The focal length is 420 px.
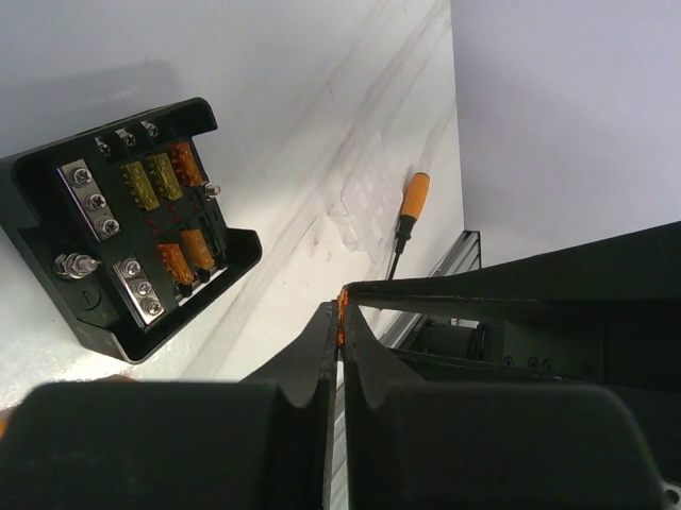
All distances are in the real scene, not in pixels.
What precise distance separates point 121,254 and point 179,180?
1.56 inches

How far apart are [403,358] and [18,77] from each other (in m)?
0.170

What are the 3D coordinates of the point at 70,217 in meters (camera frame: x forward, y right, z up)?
(0.145, -0.095, 0.014)

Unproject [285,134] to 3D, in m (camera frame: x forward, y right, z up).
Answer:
(0.283, -0.038, 0.083)

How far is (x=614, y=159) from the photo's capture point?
1.881 ft

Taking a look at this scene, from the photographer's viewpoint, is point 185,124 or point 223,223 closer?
point 185,124

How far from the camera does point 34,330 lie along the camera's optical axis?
159mm

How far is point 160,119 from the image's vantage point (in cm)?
17.3

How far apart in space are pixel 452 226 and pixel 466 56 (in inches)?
9.66

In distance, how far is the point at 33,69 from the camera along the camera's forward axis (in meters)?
0.154

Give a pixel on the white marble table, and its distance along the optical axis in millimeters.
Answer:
(319, 128), 317 millimeters

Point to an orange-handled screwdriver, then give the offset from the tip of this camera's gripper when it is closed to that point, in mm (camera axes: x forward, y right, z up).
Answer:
(410, 204), offset (295, 80, 74)

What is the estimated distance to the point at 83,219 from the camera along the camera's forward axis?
14.8cm

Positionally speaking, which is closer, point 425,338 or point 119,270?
point 119,270

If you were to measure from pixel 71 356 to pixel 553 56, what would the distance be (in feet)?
2.112

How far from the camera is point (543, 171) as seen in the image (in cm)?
62.0

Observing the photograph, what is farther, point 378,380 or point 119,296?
point 119,296

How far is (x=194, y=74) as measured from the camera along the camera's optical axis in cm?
21.6

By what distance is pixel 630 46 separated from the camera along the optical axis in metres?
0.523
